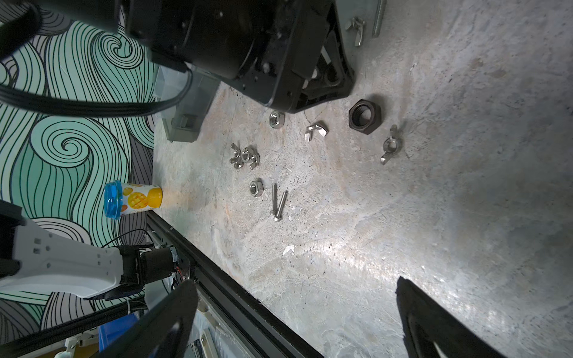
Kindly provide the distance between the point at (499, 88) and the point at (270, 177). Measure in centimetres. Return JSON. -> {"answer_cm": 21.3}
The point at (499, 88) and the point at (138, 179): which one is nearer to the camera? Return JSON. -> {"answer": "point at (499, 88)"}
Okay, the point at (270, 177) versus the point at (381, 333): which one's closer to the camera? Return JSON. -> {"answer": "point at (381, 333)"}
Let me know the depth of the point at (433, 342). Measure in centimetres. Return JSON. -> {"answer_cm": 7.6}
